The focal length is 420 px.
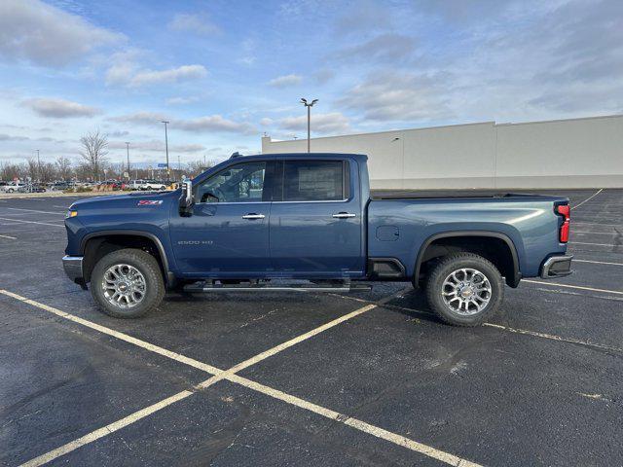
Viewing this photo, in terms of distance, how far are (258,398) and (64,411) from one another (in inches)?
55.6

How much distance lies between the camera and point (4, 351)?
411 centimetres

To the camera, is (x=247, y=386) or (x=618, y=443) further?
(x=247, y=386)

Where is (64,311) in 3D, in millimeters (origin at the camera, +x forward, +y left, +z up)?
(5359, 3162, -1004)

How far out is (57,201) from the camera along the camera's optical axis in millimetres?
32062

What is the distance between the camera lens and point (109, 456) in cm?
258

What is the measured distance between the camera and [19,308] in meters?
5.50

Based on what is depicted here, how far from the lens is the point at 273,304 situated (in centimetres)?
557

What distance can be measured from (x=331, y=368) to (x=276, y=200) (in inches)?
79.5

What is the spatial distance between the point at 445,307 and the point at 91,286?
4147 millimetres

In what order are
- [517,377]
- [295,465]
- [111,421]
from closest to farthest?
[295,465] < [111,421] < [517,377]

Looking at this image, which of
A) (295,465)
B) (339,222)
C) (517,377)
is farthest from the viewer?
(339,222)

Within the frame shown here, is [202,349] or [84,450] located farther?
[202,349]

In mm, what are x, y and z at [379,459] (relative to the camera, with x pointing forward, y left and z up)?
(2535, -410, -1372)

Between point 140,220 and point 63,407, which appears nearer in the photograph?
point 63,407

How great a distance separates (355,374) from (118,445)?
1.88 meters

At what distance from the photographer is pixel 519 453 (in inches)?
102

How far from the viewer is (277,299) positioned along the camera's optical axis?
5.79 m

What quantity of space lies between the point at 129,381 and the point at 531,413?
3.15m

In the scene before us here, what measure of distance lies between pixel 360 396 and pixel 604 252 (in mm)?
8822

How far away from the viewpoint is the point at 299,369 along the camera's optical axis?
12.1 feet

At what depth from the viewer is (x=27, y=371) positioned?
3697 mm

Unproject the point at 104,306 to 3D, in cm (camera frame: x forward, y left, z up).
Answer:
(502, 248, -88)
